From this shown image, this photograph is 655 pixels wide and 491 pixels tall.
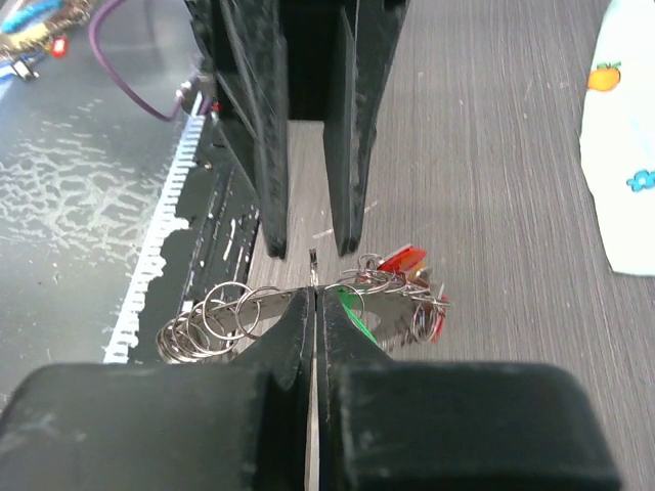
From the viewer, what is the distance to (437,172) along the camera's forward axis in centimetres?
43.9

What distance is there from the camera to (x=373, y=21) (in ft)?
0.429

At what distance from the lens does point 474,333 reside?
0.357 metres

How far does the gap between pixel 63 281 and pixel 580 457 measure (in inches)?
20.41

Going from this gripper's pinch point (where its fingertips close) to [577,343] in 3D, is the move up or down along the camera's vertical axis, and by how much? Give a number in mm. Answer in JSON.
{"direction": "down", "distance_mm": 62}

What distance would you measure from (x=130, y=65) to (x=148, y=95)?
0.084 metres

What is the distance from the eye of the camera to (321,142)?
0.483 metres

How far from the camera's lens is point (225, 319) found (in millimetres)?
390

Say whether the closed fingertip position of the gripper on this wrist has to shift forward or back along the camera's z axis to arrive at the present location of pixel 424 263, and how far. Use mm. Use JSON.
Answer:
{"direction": "forward", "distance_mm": 244}

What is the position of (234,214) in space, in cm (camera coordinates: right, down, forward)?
(-9.8, -4.0, 45.4)

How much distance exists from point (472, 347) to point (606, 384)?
0.348 feet

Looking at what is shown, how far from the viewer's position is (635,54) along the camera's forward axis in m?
0.443

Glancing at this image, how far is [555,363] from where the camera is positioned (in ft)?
1.102

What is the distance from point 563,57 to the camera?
486 millimetres

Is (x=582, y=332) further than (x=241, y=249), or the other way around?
(x=241, y=249)

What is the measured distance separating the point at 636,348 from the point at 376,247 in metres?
0.237

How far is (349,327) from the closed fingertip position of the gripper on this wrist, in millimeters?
47

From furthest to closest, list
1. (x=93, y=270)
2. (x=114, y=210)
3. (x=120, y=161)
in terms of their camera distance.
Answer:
(x=120, y=161), (x=114, y=210), (x=93, y=270)

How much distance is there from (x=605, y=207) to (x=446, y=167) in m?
0.157

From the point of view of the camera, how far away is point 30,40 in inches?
26.20

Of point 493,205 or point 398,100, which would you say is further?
point 398,100

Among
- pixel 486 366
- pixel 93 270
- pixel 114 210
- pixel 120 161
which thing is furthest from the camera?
pixel 120 161

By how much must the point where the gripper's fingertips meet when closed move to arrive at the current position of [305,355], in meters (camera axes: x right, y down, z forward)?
(-0.001, 0.005, -0.062)

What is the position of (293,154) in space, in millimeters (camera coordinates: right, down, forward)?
(-34, -114, 480)

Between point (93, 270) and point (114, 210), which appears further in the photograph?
point (114, 210)

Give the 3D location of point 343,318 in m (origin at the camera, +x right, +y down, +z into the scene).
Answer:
(0.006, 0.019, 0.112)

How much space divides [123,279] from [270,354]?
1.331ft
